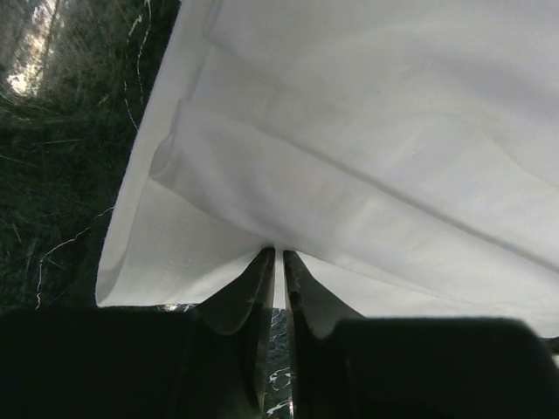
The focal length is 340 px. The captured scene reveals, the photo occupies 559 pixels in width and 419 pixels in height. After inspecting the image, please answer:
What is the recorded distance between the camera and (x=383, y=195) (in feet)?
0.45

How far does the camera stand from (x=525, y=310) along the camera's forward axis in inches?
9.47

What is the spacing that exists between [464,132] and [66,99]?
127 mm

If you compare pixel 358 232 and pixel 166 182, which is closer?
pixel 166 182

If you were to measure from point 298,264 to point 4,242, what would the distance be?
10.3 centimetres

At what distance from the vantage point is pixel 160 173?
0.355 feet

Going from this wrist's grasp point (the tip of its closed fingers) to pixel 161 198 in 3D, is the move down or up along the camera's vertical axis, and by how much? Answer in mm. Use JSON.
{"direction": "up", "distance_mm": 24}

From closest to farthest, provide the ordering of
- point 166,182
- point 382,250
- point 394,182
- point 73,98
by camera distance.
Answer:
point 73,98, point 166,182, point 394,182, point 382,250

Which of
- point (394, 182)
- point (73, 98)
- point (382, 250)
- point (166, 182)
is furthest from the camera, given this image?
point (382, 250)

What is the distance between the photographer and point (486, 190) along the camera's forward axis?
14.7cm

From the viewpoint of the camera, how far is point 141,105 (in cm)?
9.5

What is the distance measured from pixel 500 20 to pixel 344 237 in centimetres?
8.8

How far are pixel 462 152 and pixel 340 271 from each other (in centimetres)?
7.3

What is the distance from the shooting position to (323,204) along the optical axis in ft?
0.43

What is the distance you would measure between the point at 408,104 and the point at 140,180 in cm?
9.0

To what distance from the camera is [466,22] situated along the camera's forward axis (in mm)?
91

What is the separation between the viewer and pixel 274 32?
86 millimetres

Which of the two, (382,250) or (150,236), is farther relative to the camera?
(382,250)

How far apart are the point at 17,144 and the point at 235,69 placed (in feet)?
0.21

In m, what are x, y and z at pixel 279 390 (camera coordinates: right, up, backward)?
(-0.001, -0.146, -0.277)

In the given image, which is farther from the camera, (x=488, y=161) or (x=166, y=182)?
(x=488, y=161)

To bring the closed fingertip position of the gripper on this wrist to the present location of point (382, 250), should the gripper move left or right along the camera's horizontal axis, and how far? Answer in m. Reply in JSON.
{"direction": "right", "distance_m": 0.048}

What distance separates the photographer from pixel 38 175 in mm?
103

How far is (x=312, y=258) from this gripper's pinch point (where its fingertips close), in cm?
1.6

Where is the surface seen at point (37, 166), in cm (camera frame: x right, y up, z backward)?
(-7.3, 1.4, -10.1)

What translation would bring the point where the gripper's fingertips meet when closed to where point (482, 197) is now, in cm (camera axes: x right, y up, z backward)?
(9.1, 2.6, 0.0)

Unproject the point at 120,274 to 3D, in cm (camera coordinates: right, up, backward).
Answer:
(-6.2, -2.4, -13.0)
